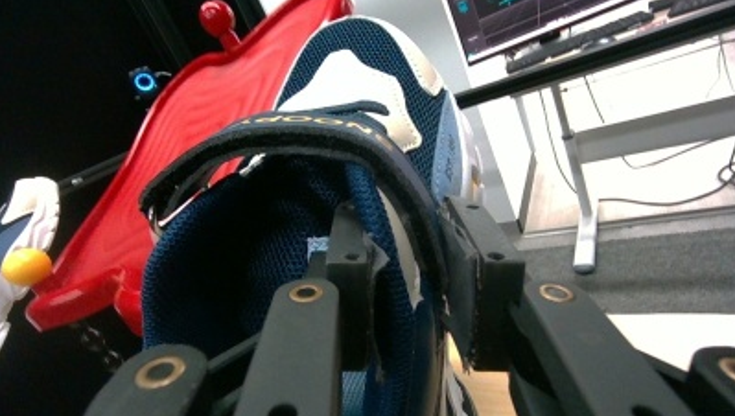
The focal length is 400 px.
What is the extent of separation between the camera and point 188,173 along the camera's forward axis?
95 mm

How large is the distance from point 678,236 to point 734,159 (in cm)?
55.7

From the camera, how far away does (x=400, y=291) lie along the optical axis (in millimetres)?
88

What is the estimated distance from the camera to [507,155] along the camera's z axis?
6.084 ft

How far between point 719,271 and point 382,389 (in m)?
1.55

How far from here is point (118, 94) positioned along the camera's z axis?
4.213 ft

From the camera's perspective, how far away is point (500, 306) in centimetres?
7.7

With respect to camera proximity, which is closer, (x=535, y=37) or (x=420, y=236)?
(x=420, y=236)

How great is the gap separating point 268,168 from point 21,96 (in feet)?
4.40

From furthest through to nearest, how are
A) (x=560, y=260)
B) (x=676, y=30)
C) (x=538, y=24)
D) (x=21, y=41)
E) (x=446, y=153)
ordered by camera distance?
(x=560, y=260)
(x=538, y=24)
(x=21, y=41)
(x=676, y=30)
(x=446, y=153)

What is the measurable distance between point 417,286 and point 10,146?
134.8 cm

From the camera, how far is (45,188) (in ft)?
1.33

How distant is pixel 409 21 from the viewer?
5.058 feet

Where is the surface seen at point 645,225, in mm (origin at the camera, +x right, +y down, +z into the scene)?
(1067, 67, 1509)

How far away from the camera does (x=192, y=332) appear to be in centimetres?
10.6

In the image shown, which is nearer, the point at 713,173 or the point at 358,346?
the point at 358,346

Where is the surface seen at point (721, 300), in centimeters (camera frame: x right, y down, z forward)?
(100.8, 26.5, 111.9)

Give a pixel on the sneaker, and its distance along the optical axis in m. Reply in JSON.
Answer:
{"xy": [352, 170], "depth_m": 0.094}
